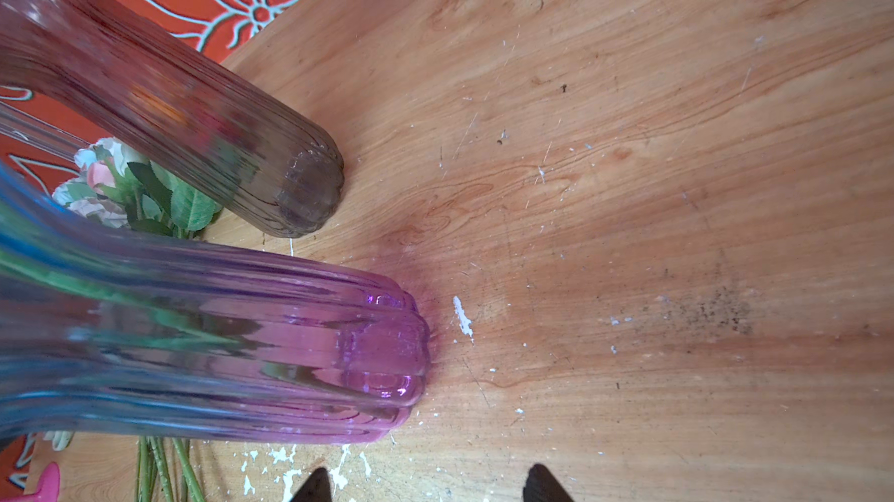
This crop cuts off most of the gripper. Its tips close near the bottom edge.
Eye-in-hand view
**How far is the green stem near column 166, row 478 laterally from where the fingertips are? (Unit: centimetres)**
Left: 26.3 cm

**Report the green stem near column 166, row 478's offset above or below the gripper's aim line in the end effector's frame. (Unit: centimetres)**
Down: 22.5 cm

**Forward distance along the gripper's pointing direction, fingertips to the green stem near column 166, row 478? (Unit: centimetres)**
Approximately 16.4 cm

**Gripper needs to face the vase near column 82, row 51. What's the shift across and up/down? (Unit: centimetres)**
Left: 17.4 cm / up: 11.2 cm

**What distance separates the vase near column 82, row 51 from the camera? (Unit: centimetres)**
Approximately 17.1 cm

